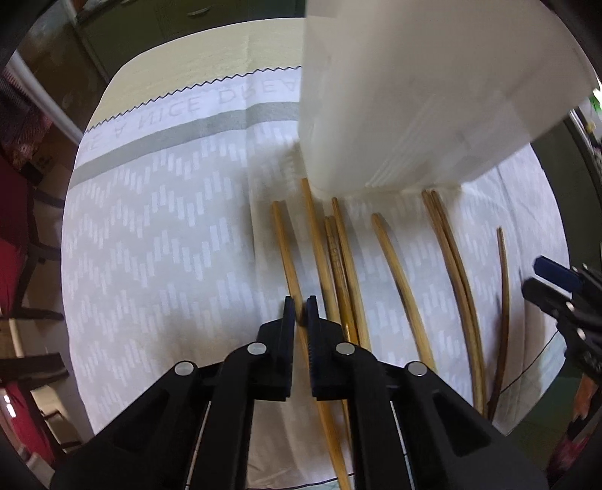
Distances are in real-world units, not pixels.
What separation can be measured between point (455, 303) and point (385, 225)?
79 mm

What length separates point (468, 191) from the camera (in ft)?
0.512

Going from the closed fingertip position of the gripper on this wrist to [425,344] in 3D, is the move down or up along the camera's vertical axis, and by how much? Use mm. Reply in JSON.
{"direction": "down", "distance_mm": 30}

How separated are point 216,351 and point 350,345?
3.32 inches

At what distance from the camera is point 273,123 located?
155 millimetres

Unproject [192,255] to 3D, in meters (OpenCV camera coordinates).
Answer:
(-0.066, 0.005, 0.132)

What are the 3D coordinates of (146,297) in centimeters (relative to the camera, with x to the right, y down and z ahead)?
(-9.9, 3.3, 12.5)

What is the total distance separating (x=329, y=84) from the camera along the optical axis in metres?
0.062

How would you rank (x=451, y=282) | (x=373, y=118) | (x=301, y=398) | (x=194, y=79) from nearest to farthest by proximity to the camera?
(x=373, y=118) < (x=301, y=398) < (x=451, y=282) < (x=194, y=79)

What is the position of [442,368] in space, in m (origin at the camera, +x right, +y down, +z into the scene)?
(0.103, 0.087, 0.126)

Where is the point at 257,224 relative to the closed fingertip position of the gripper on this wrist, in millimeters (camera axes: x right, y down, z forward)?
(-25, -48, 8)

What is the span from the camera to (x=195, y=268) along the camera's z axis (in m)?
0.131

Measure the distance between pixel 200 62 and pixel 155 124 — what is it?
96mm

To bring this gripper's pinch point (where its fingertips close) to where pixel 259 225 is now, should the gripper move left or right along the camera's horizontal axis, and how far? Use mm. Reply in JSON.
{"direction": "left", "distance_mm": 24}

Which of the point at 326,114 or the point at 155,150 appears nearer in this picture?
the point at 326,114

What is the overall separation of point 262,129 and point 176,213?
0.085m

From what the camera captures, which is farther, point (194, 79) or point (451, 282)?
point (194, 79)

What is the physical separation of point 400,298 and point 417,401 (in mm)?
93

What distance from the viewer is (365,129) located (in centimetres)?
7.3

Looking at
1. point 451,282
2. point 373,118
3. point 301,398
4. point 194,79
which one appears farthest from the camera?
point 194,79

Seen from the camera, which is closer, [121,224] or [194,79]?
[121,224]

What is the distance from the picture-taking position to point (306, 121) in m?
0.107

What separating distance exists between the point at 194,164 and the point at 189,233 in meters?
0.051

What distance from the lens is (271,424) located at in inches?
4.46

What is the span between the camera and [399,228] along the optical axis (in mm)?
144

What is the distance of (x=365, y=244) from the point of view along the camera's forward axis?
0.461 ft

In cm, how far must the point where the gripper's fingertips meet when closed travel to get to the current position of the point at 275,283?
1.9
